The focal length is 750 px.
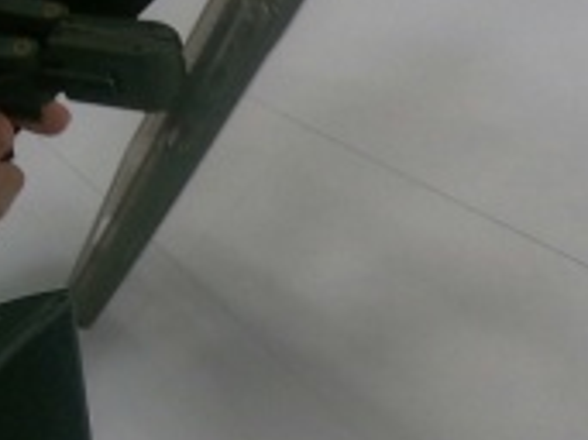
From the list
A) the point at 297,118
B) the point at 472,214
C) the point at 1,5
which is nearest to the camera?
the point at 1,5

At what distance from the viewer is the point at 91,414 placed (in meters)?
0.339

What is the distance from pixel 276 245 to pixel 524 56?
136 mm

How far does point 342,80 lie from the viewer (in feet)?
1.261

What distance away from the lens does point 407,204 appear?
306mm

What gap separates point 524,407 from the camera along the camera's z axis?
224 millimetres

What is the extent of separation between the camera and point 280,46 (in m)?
0.437

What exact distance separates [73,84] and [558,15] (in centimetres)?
20.6

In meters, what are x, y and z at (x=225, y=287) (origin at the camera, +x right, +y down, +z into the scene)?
(-0.030, 0.031, 0.340)

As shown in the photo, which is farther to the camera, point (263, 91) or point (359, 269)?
point (263, 91)

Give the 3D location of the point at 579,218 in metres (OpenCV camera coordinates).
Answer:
(0.101, -0.001, 0.255)

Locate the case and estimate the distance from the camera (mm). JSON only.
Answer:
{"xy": [208, 73], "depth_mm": 236}

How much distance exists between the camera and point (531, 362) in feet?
0.761

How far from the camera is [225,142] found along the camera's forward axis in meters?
0.409

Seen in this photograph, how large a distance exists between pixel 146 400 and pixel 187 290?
0.179 feet

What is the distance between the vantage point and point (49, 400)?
82 millimetres

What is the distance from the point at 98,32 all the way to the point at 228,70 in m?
0.043
